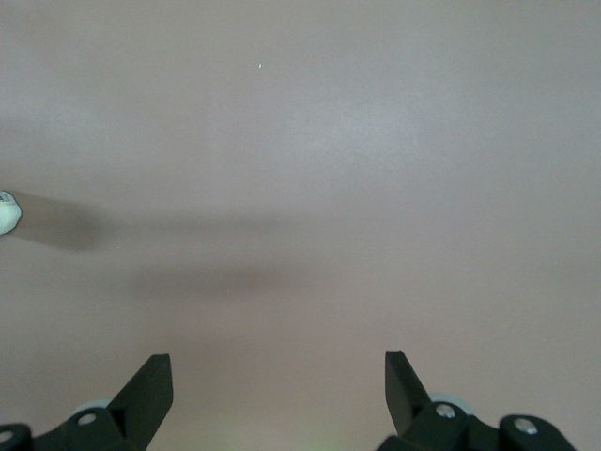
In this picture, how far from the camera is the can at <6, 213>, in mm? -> 555 millimetres
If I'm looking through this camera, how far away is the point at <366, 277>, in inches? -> 24.0 inches
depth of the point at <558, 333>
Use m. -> 0.631 metres
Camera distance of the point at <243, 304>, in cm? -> 61.7 centimetres
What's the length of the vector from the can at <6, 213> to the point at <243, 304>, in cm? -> 39.3 centimetres
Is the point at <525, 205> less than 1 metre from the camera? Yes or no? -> yes
